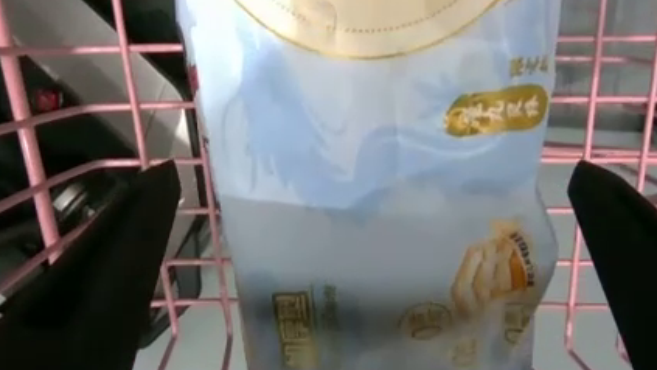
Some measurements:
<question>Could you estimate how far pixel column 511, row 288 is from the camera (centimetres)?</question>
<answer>The camera is separated from pixel column 511, row 288 by 10.1 centimetres.</answer>
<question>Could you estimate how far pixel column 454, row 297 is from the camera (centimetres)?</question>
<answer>The camera is separated from pixel column 454, row 297 by 9.7 centimetres.</answer>
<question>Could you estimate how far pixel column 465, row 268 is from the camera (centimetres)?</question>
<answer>The camera is separated from pixel column 465, row 268 by 9.6 centimetres.</answer>
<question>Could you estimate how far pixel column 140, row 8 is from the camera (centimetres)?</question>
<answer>The camera is separated from pixel column 140, row 8 by 64.8 centimetres.</answer>
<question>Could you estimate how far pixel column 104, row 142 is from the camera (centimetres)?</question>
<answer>The camera is separated from pixel column 104, row 142 by 59.8 centimetres.</answer>
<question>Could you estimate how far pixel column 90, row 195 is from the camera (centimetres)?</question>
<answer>The camera is separated from pixel column 90, row 195 by 71.2 centimetres.</answer>
